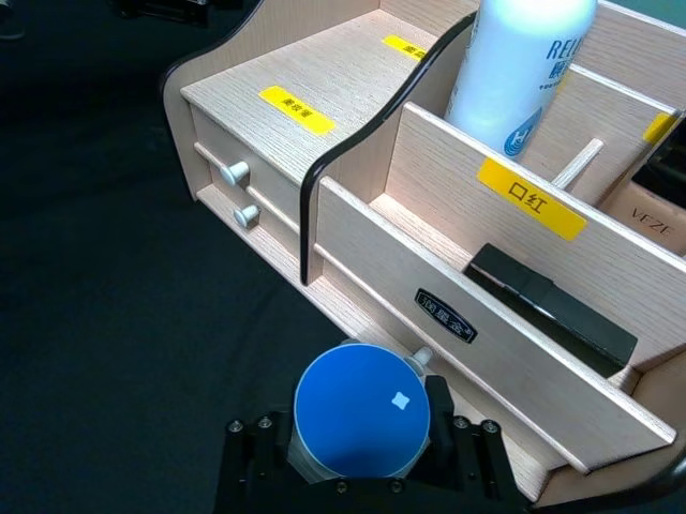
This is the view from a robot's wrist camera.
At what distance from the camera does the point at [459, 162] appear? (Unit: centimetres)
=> Close to 19.9 centimetres.
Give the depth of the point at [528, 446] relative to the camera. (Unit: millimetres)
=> Maybe 199 millimetres.
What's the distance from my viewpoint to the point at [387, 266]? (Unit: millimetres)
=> That's 189 millimetres.
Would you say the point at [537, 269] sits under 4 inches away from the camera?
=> nope
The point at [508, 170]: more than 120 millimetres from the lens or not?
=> yep
